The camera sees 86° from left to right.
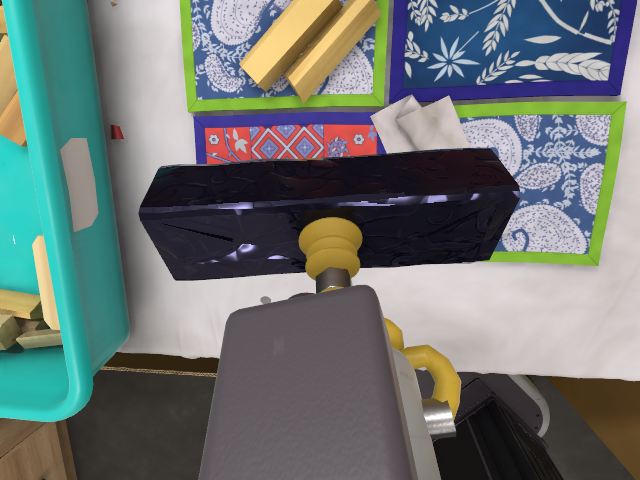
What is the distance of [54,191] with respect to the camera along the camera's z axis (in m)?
0.289

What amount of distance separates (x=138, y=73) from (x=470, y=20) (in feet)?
1.099

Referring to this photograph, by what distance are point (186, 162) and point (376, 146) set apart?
8.14 inches

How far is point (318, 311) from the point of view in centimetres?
6.4

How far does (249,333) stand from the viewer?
0.215ft

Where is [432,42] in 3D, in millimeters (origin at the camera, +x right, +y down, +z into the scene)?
(105, -184, 319)

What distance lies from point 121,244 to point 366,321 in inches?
16.81

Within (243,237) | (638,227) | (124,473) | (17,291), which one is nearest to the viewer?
(243,237)

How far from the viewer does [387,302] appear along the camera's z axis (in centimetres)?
37.9

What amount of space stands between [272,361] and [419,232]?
9.0cm

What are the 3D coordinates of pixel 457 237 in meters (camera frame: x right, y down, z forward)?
(0.054, -0.001, 0.135)

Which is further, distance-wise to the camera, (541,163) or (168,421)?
(168,421)

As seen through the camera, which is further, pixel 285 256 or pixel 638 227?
pixel 638 227

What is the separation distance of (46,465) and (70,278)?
159.0cm

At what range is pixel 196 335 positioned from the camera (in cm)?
41.9

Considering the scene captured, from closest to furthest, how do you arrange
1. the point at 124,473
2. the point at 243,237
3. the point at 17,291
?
the point at 243,237, the point at 17,291, the point at 124,473

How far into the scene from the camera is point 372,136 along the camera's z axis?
0.341 meters

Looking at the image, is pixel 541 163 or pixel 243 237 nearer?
pixel 243 237

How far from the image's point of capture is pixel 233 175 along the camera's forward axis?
13.4cm

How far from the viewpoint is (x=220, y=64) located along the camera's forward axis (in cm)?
34.8

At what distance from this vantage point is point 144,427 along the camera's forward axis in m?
1.419

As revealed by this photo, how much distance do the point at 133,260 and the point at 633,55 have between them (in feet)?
1.791

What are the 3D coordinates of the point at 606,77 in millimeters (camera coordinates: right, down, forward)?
(254, -144, 304)
